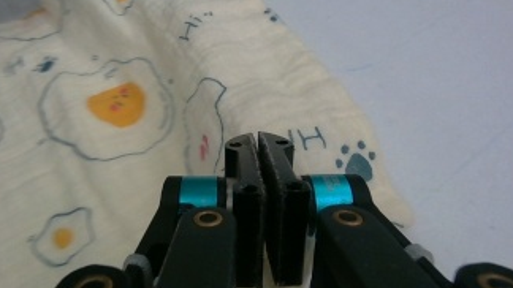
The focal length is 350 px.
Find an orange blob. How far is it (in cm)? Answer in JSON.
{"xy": [116, 105], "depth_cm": 20.5}
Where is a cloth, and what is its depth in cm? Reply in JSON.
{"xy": [91, 102], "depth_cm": 20.8}
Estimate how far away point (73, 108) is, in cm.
20.7
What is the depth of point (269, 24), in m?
0.208
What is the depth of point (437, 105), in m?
0.180
